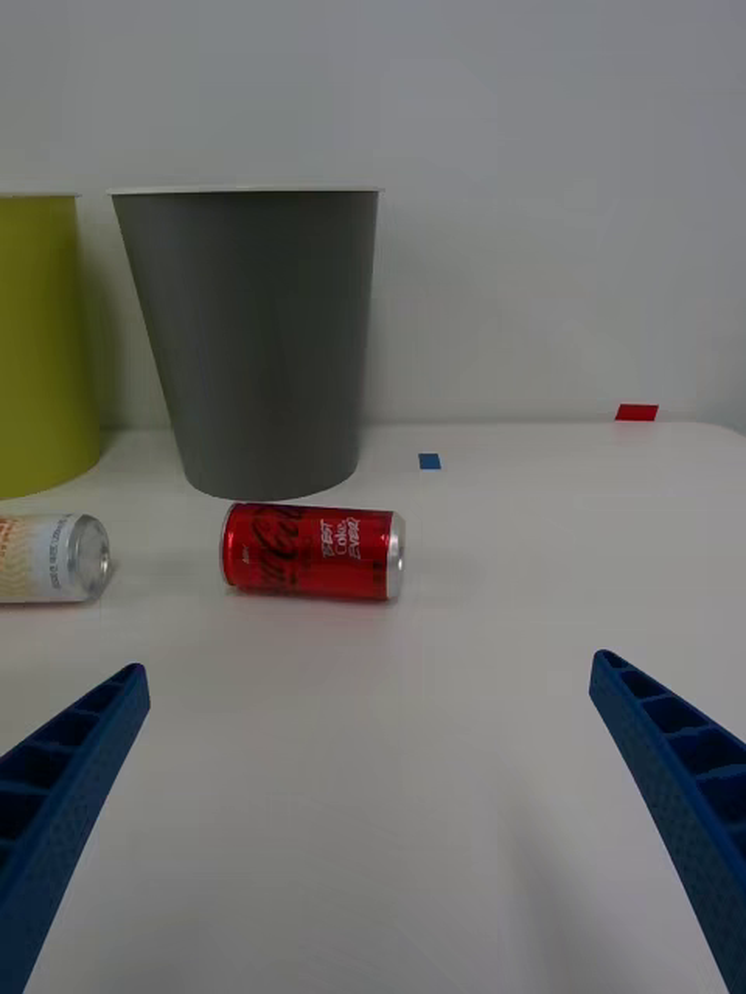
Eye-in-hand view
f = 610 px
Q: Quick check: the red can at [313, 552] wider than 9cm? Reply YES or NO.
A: NO
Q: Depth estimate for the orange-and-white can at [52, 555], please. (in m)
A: 0.345m
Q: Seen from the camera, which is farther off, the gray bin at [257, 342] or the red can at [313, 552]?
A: the gray bin
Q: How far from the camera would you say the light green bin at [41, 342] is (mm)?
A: 476mm
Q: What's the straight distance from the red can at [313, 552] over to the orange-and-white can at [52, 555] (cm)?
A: 14.8cm
